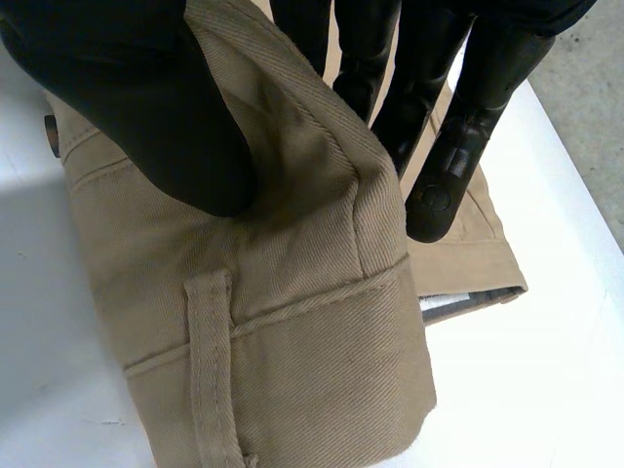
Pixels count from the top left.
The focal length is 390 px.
Prompt: Between pixel 528,222 and pixel 593,67, which is nearer the lens? Answer in a sentence.
Response: Pixel 528,222 is in front.

Prompt: Which is closer to where the photo was taken from, pixel 61,335 or pixel 443,340? Answer in a sentence.
Response: Pixel 61,335 is nearer the lens.

Prompt: Estimate the camera's range to pixel 18,235. Answer in a sentence.
Response: It's 13.5 centimeters away.

Prompt: how far away is pixel 61,335 from pixel 18,235
Tell me briefly.
Response: About 3.9 centimeters.

Prompt: What is the Euclidean distance between pixel 528,222 and pixel 60,380? Tell me briefly.
Response: Roughly 43.2 centimeters.

